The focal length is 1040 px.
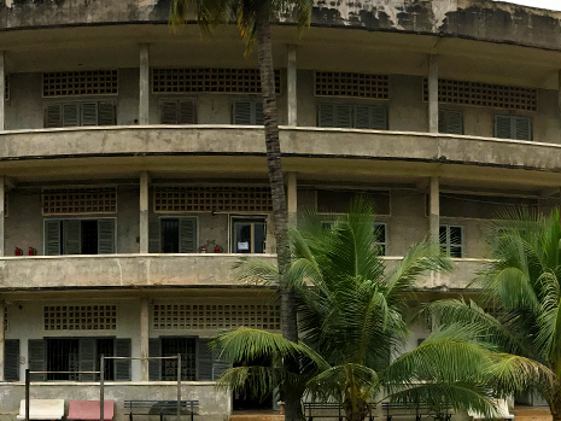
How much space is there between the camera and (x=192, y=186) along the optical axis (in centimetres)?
2596

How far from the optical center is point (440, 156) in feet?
83.1

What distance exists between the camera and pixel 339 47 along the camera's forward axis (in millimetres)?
25719

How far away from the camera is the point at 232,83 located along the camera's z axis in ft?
86.6

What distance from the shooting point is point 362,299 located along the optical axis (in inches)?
729

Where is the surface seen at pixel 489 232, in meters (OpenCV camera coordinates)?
(5.46, 0.58, 28.29)

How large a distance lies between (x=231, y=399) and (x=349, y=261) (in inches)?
250

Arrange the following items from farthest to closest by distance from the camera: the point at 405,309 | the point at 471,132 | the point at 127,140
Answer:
1. the point at 471,132
2. the point at 127,140
3. the point at 405,309

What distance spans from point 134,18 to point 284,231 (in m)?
7.09

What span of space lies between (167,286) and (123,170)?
10.2 ft

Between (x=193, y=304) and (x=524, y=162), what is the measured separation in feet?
28.9

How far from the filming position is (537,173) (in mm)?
26525

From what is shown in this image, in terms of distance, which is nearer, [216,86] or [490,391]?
[490,391]

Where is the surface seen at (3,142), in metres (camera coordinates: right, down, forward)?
(-6.55, -1.60, 23.95)

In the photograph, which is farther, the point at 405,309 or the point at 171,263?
the point at 171,263

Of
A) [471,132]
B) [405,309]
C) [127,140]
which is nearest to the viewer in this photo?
[405,309]

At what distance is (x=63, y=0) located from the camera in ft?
78.2

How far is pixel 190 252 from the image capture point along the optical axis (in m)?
25.7

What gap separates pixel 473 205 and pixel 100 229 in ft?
32.5

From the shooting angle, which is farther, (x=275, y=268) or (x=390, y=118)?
(x=390, y=118)

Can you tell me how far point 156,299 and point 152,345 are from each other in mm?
1206

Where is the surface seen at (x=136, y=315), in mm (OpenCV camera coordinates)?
(-3560, 2601, 25442)

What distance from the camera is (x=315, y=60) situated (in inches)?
1043
